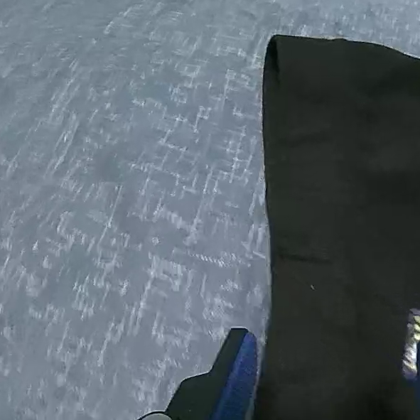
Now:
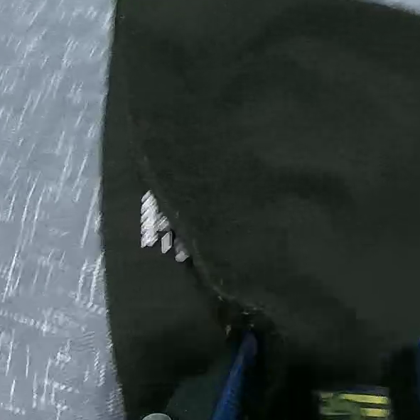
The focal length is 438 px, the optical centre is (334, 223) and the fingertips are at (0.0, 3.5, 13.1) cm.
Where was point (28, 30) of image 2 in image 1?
[191, 59]
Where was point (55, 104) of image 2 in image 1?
[222, 117]
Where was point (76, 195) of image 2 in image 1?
[245, 181]
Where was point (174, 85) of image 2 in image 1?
[310, 121]
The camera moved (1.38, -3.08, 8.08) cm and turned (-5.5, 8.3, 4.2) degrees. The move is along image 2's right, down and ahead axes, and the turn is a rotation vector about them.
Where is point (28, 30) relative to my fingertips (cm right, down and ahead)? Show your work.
Same point in image 1: (191, 59)
Lens distortion: too large to triangulate
Estimated depth ≈ 17.8 cm
Right of the camera ≈ -16.6 cm
Down from the camera ≈ -10.5 cm
Offset = (right, down, depth) - fingertips = (-16.6, -10.5, 17.8) - (0.0, 3.5, 13.1) = (-16.6, -14.0, 4.7) cm
Would closing now pinch that exact spot? no
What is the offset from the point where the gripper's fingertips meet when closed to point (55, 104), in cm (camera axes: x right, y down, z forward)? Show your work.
Same point in image 1: (222, 117)
Lens distortion: too large to triangulate
Estimated depth ≈ 16.4 cm
Right of the camera ≈ -12.7 cm
Down from the camera ≈ -5.4 cm
Offset = (right, down, depth) - fingertips = (-12.7, -5.4, 16.4) - (0.0, 3.5, 13.1) = (-12.7, -8.9, 3.3) cm
Would closing now pinch that exact spot? no
